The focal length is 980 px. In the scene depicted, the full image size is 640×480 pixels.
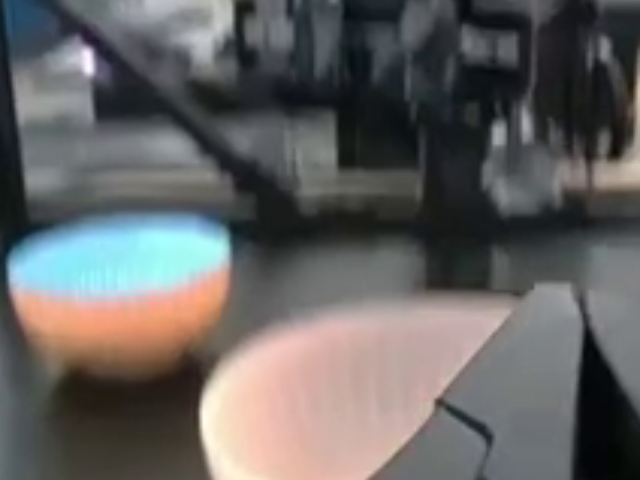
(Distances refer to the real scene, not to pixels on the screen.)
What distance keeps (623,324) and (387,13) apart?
1.747 feet

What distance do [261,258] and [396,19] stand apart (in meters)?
0.22

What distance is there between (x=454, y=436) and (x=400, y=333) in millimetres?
385

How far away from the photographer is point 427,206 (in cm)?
77.2

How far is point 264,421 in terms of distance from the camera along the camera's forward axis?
41.2cm

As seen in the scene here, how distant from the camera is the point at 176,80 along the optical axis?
0.79 meters

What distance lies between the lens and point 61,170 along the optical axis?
872 mm

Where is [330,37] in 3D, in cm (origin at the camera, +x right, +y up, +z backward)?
(0.8, 12.6, -60.9)

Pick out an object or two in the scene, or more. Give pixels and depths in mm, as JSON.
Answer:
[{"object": "pink bowl", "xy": [357, 406], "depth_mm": 448}]

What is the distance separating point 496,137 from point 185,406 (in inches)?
13.29

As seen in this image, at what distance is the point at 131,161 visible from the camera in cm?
89.7

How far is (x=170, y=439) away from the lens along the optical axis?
507 millimetres

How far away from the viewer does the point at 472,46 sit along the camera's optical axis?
59.3cm

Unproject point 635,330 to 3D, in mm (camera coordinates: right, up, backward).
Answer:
(29, -8, -87)

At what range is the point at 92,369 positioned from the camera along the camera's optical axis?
0.56 metres
